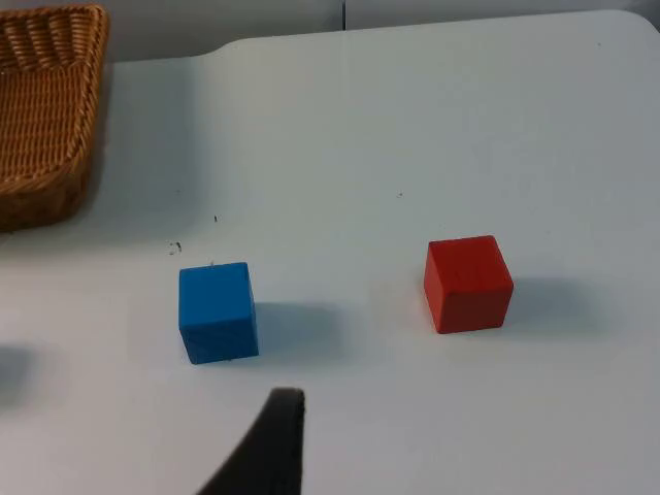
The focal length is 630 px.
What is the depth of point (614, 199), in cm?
55.0
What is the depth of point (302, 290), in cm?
49.6
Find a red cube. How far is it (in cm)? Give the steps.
Pixel: (467, 284)
Edge pixels: (463, 239), (473, 330)
Size in the image = sqrt((473 - 463)^2 + (330 - 239)^2) = 92 px
Actual size ≈ 6.7 cm
Distance = focal length * actual size / size in the image = 630 * 6.7 / 92 = 45.9 cm
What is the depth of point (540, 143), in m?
0.602
